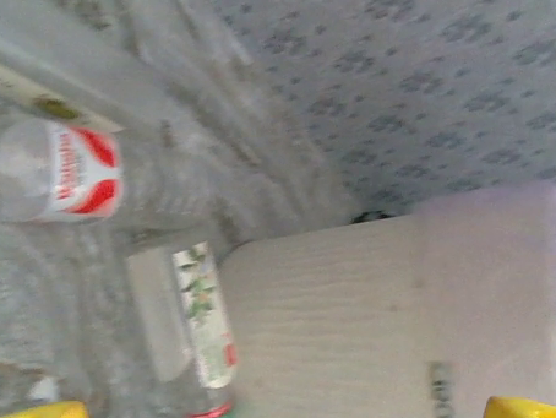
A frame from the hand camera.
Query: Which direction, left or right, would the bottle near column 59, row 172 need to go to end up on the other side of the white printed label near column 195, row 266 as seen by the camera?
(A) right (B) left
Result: (A) right
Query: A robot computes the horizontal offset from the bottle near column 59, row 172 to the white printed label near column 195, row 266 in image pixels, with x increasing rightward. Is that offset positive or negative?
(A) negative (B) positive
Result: (B) positive
